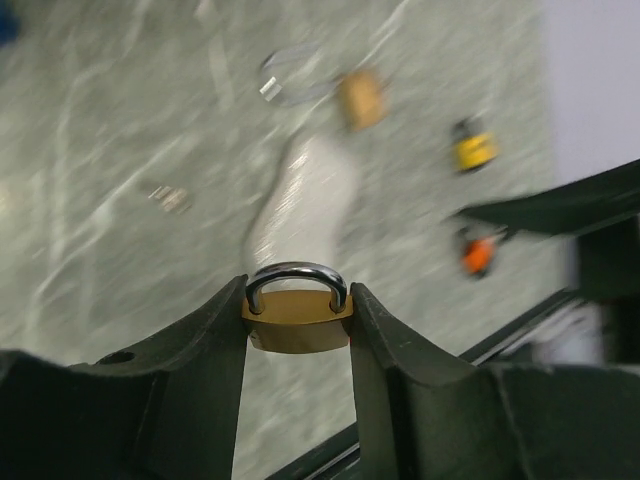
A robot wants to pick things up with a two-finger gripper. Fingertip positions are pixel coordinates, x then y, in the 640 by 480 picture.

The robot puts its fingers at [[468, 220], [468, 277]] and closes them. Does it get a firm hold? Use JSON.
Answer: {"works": false, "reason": "slips"}

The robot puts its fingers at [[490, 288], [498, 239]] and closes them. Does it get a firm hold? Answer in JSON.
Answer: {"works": false, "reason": "misses"}

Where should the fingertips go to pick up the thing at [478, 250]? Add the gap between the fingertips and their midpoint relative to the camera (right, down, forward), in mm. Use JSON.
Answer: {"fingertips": [[475, 286], [478, 230]], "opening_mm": 76, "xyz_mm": [219, 22, 539]}

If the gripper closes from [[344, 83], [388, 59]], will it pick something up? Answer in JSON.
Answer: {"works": false, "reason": "finger_hits_object"}

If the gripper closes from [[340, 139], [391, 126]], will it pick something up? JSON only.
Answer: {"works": false, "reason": "slips"}

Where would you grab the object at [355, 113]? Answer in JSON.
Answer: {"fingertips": [[347, 65], [369, 131]]}

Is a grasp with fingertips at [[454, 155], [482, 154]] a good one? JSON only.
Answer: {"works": true}

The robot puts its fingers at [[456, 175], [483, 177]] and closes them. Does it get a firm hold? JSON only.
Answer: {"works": false, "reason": "slips"}

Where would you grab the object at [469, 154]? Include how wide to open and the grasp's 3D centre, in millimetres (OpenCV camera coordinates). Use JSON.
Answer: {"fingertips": [[460, 125], [476, 183]], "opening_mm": 82, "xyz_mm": [200, -116, 520]}

